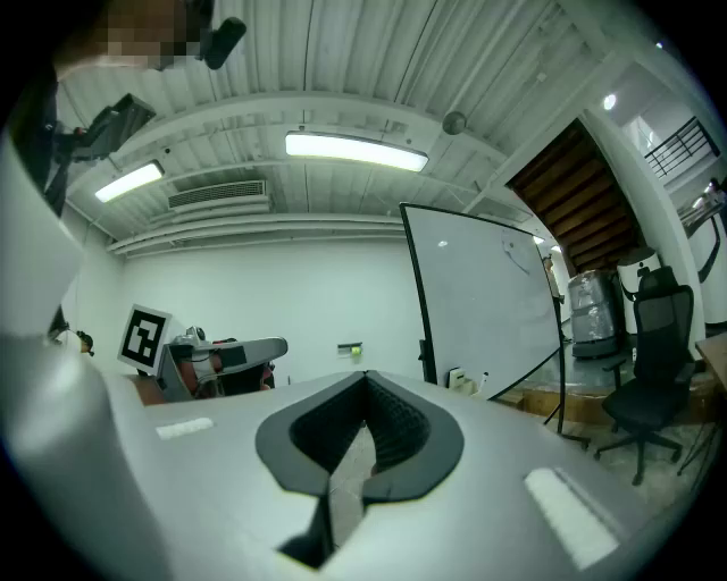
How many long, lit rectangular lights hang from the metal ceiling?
There are two long, lit rectangular lights.

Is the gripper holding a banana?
No, it isn't.

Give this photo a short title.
Fisheye view of a robotics workspace

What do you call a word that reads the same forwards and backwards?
A palindrome

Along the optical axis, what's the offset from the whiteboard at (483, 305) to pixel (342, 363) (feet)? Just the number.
4.2

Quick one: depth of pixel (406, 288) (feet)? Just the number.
8.0

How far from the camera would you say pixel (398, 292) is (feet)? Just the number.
7.8

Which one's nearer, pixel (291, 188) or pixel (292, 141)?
pixel (292, 141)

